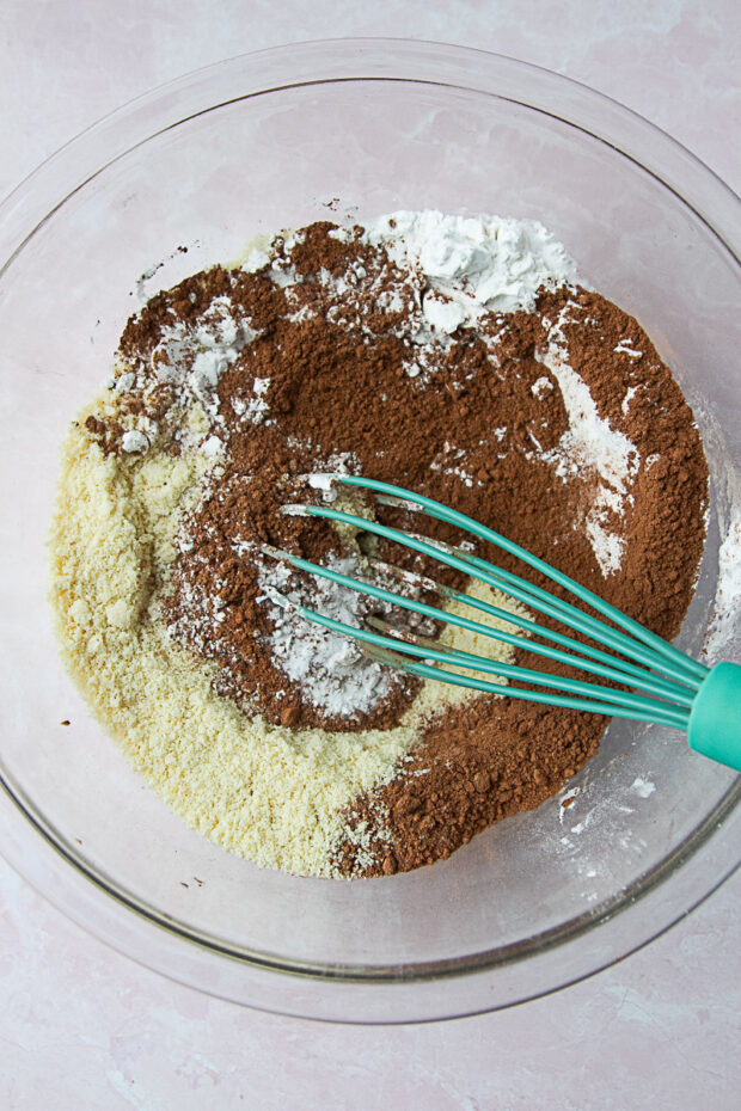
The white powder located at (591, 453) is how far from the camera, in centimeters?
27.9 cm
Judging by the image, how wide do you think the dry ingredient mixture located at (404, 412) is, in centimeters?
19.3 cm
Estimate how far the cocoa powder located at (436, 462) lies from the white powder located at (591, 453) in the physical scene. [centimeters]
4.5 cm
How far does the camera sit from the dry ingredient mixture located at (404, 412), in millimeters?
275 mm
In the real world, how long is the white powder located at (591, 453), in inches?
3.0 in
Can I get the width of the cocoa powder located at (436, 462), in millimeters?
160 mm
